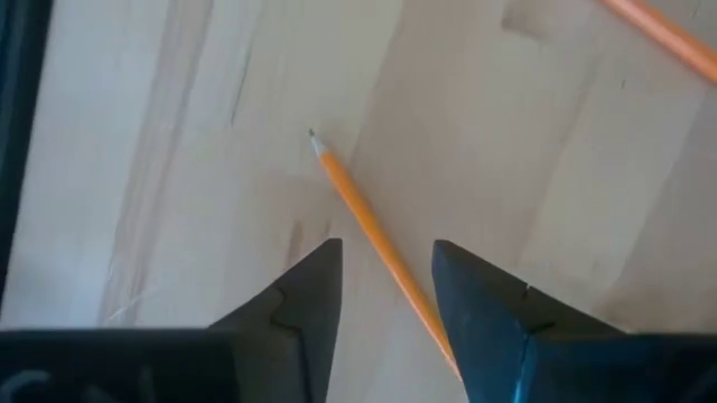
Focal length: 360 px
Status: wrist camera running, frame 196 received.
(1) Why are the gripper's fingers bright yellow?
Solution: They aren't; they're dark.
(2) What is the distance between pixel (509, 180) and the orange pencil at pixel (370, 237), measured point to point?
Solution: 6.9 cm
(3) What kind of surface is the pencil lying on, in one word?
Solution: Wood
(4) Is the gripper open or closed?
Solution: It is open.
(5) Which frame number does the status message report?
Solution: The status message reports frame 196.
